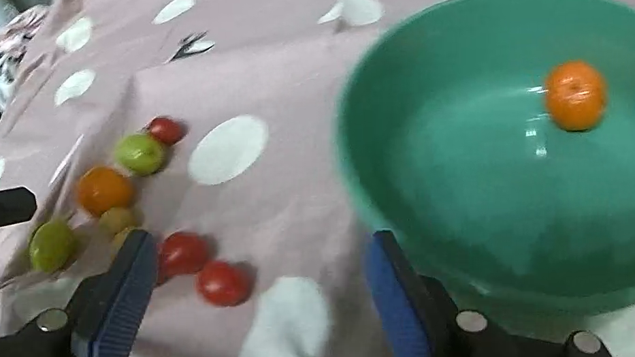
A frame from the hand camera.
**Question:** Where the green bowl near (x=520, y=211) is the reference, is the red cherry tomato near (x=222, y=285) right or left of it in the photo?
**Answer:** Left

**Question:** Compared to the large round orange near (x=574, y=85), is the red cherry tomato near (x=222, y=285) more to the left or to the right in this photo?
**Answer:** Left

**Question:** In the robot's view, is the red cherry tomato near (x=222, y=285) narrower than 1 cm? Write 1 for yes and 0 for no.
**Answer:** 0

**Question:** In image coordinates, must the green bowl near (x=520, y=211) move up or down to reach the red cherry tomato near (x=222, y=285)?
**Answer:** Down

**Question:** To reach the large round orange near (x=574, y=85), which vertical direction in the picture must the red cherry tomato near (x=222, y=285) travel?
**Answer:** Up

